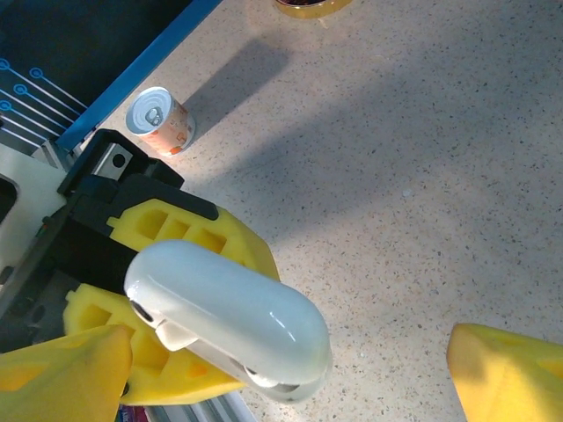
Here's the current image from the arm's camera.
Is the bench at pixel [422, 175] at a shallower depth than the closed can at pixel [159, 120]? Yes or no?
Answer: yes
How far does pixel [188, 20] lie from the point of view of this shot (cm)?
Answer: around 60 centimetres
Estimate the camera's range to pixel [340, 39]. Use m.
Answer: around 0.47 metres
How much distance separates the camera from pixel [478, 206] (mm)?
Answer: around 346 millimetres
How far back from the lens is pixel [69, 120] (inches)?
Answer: around 25 inches
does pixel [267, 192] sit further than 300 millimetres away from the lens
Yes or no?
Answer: yes
